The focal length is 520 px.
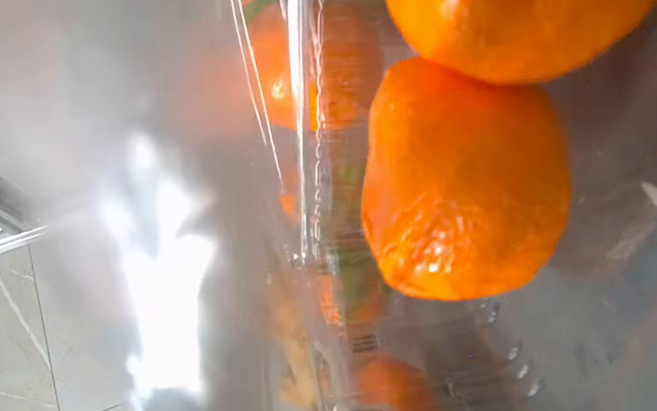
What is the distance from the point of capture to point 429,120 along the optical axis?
10.6 centimetres

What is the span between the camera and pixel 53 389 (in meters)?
0.717

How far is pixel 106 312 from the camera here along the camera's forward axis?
73.8cm

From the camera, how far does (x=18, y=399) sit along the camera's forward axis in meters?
0.713
